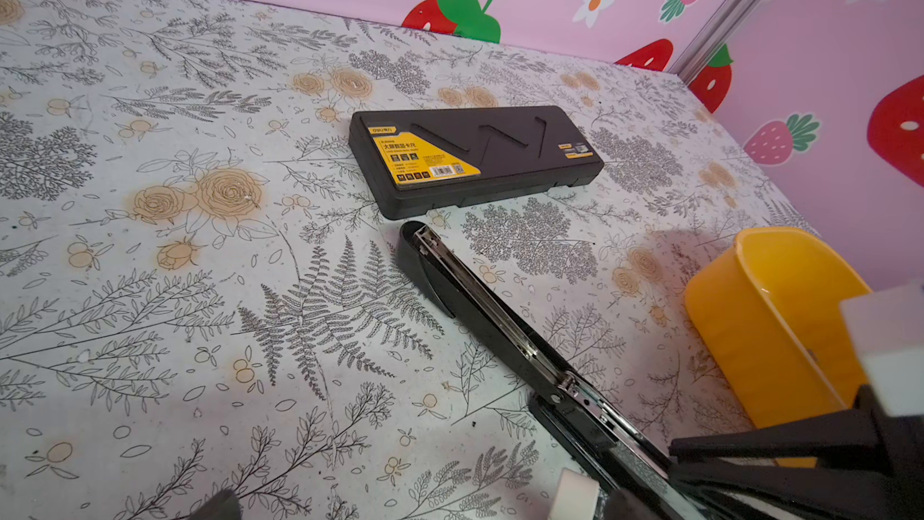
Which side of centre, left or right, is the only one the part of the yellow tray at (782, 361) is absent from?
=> left
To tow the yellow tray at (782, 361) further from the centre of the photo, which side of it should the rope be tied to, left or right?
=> right
